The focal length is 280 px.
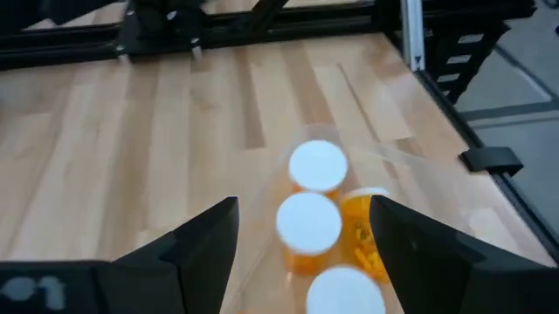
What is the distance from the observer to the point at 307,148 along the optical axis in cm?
22.6

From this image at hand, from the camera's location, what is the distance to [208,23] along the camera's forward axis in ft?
1.478

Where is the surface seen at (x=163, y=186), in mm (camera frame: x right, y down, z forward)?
(-123, 28, 295)

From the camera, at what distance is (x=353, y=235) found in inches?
9.97

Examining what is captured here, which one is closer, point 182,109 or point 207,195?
point 207,195

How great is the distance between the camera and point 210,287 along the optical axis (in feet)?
0.252

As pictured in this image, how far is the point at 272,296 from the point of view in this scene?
23.1cm

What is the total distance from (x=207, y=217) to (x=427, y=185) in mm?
271

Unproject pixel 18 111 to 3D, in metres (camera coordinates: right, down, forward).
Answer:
(-0.343, -0.064, 0.365)

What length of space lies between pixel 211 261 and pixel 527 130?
1.975 meters

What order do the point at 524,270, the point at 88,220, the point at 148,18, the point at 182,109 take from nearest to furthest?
the point at 524,270 → the point at 88,220 → the point at 182,109 → the point at 148,18

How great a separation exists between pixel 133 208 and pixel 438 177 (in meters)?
0.317

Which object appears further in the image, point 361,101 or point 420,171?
point 361,101

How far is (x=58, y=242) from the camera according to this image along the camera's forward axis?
25.8 cm

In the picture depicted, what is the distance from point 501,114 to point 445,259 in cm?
196.9

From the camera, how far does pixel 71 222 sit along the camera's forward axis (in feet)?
0.886

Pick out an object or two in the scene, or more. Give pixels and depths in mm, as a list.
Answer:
- bottles [307,221]: 190 mm

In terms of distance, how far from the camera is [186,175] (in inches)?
11.94
